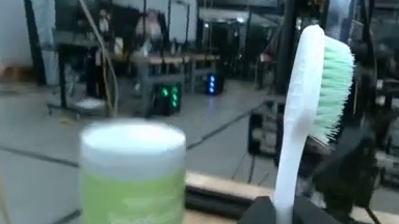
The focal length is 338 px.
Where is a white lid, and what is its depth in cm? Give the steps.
Pixel: (133, 149)
Edges: (81, 149), (185, 149)
Size in the image = 185 − 81 = 104 px
Physical size ≈ 9.8 cm
Distance = focal length × physical size / size in the image = 338 × 9.8 / 104 = 31.9 cm
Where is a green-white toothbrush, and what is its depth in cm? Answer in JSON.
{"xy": [311, 74], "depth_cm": 10.6}
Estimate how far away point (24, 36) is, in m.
5.345
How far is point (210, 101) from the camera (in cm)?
559.8
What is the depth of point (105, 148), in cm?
31.0
